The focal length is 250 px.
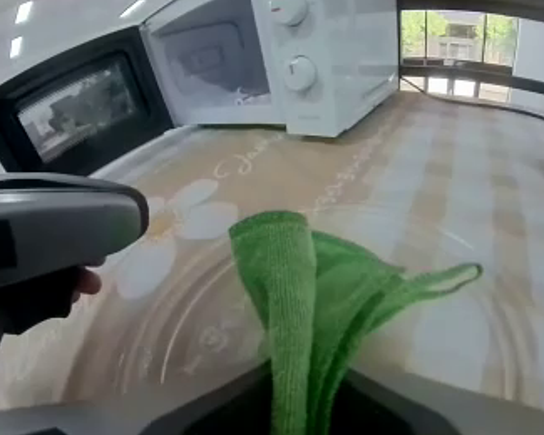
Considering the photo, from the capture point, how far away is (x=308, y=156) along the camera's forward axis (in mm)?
321

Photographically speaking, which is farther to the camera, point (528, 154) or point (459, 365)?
point (528, 154)

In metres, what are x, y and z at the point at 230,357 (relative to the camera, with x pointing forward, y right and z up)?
(0.136, -0.026, -0.081)

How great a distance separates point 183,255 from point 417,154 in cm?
28.1

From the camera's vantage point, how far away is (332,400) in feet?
0.243

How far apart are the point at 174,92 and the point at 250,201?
42.3cm

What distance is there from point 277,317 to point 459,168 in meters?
0.267

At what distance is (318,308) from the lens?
90 mm

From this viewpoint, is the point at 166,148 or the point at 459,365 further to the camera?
the point at 166,148

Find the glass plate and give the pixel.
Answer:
[492, 348]

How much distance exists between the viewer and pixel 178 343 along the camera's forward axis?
0.495ft

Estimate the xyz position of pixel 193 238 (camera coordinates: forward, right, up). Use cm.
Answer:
(23.9, -7.5, -1.9)

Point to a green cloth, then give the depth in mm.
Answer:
(285, 298), 88 mm

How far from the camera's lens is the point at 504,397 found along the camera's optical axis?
75 millimetres

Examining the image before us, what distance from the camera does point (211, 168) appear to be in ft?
1.191

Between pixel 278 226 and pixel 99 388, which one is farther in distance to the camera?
pixel 99 388

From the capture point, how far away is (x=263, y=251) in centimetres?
10.0

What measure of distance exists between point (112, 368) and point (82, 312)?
3.16 inches

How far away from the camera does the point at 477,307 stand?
0.117 meters
